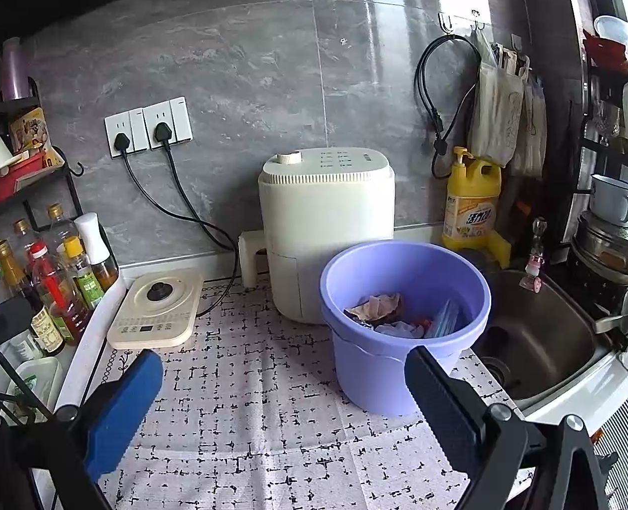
The purple plastic bucket @ [402, 324] lies at a distance from the yellow detergent bottle @ [472, 199] of about 0.378 m.
The patterned cloth @ [272, 439] lies at a distance from pixel [491, 311] of about 0.584 m.
The cream air fryer @ [325, 229] lies at a distance from the steel sink @ [537, 339] of about 0.594 m.
